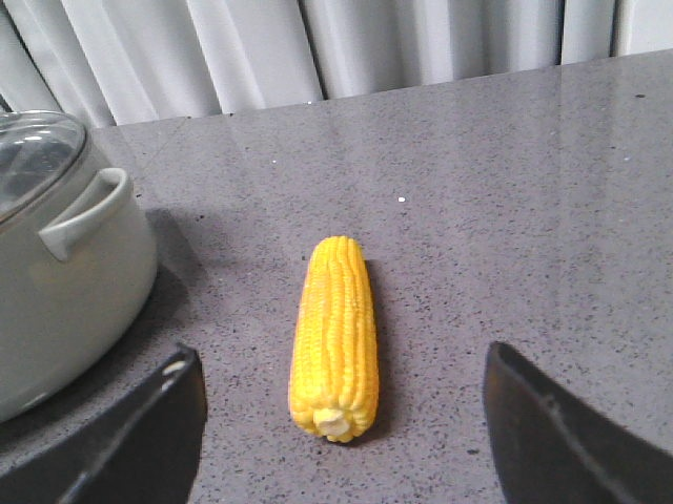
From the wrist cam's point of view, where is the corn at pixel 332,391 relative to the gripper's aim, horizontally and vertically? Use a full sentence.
The lateral and vertical move bringing the gripper in line with the corn is 0.3cm to the left and 9.9cm down.
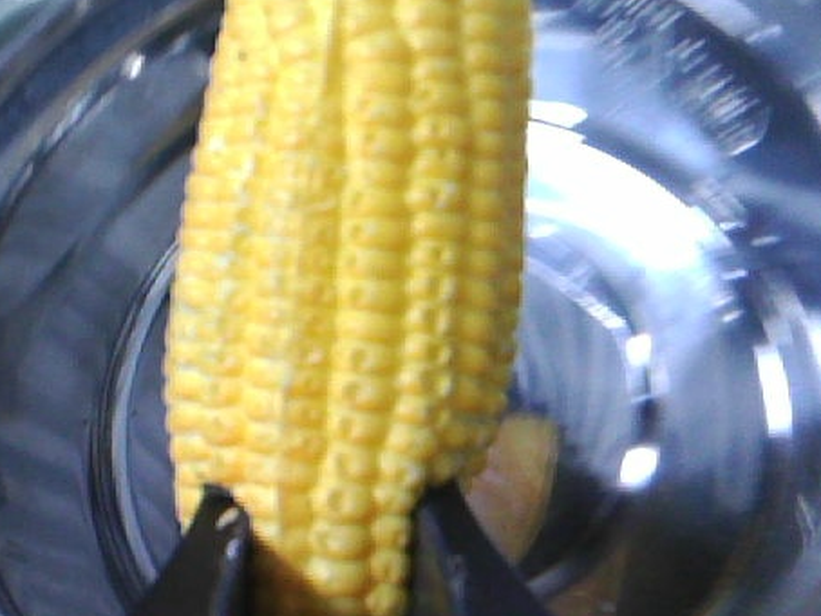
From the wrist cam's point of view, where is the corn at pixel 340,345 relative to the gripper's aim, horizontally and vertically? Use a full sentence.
The lateral and vertical move bringing the gripper in line with the corn at pixel 340,345 is 0.3cm to the right and 3.2cm up.
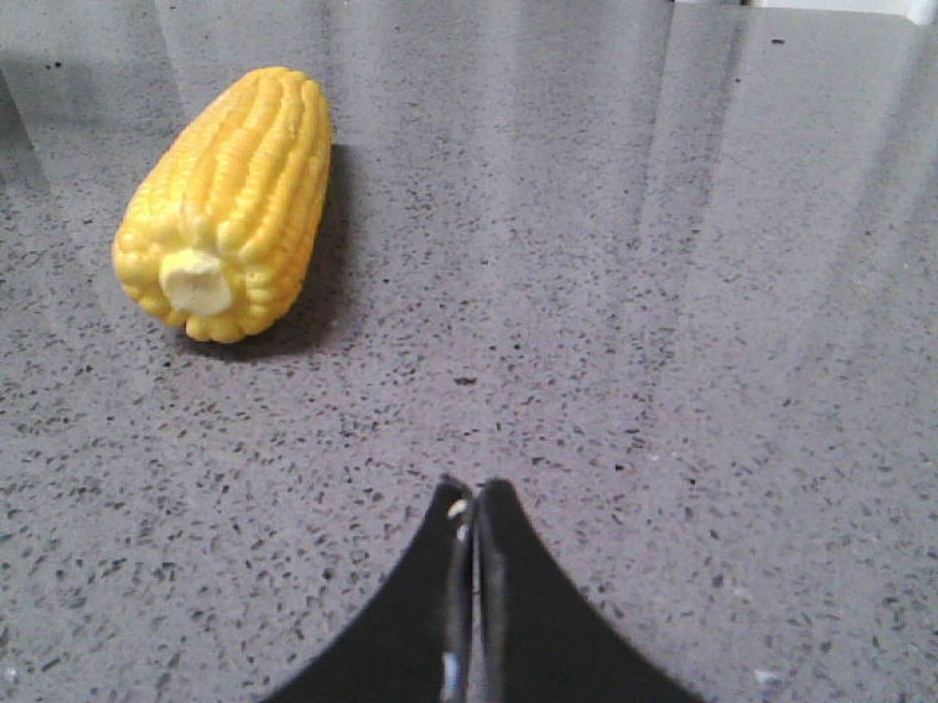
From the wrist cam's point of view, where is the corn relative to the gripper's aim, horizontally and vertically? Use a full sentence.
The lateral and vertical move bringing the gripper in line with the corn is 6.7cm to the left and 3.0cm up.
